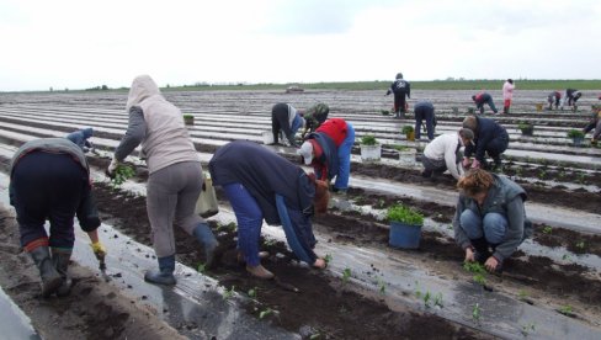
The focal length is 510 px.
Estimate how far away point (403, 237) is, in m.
4.95
